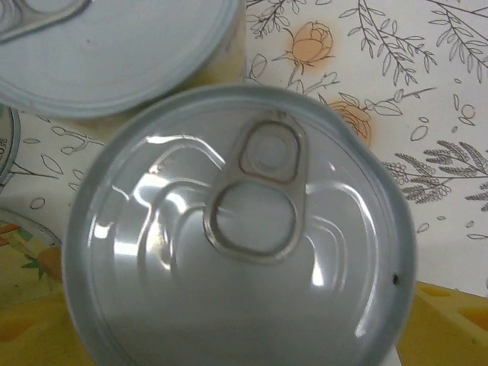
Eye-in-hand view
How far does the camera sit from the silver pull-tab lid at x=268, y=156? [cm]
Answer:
approx. 7.7 cm
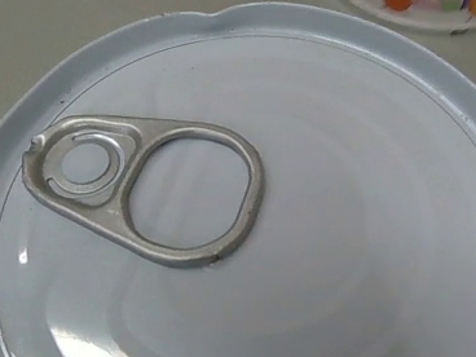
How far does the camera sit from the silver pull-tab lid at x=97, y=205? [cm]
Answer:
approx. 6.0 cm
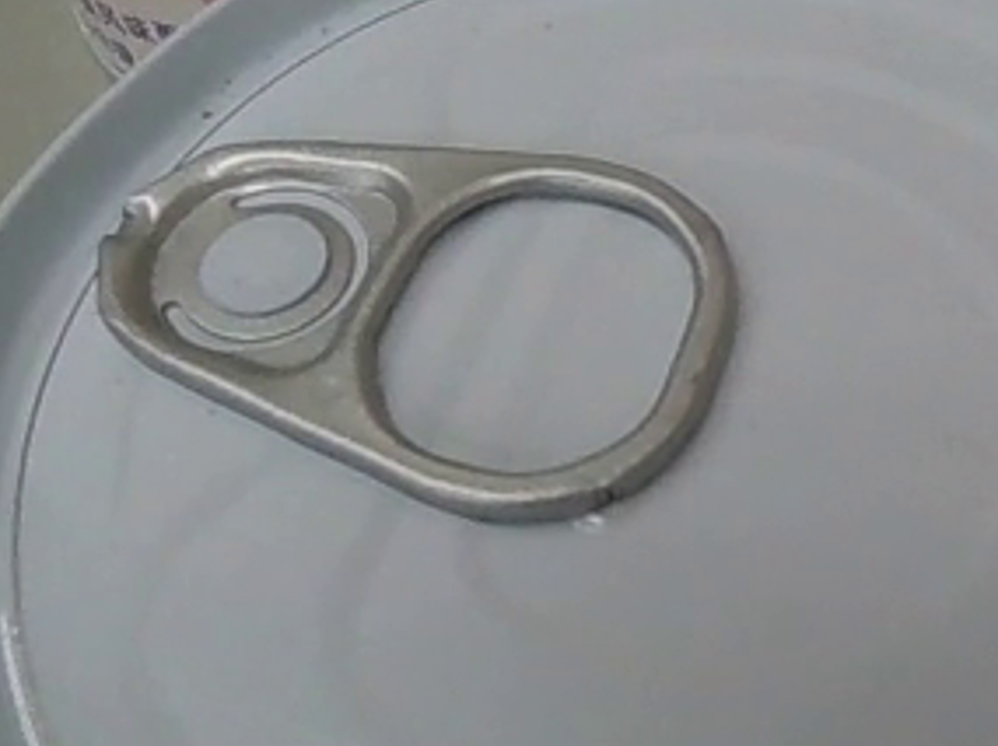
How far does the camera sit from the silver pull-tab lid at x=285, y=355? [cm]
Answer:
approx. 6.2 cm
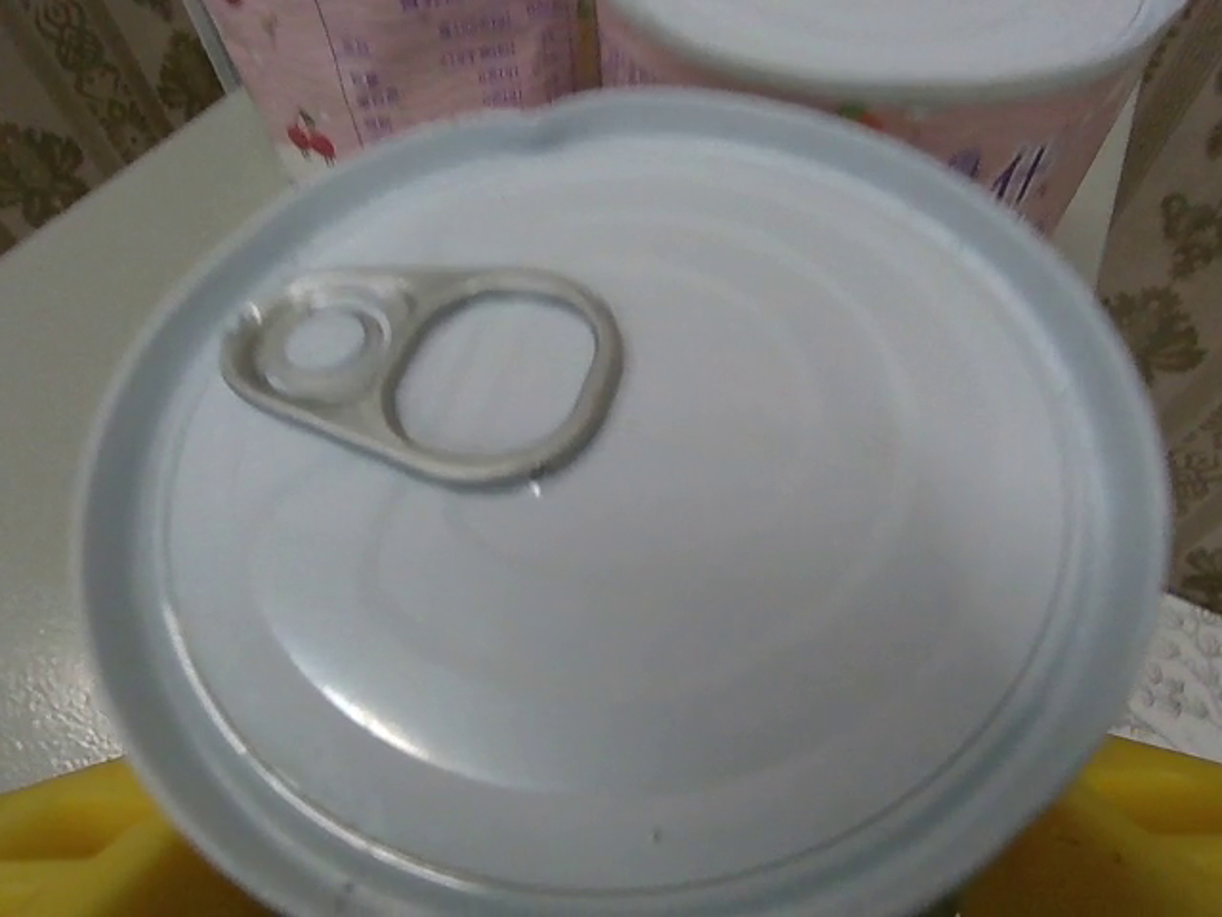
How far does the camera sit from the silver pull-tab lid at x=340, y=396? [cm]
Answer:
approx. 5.9 cm
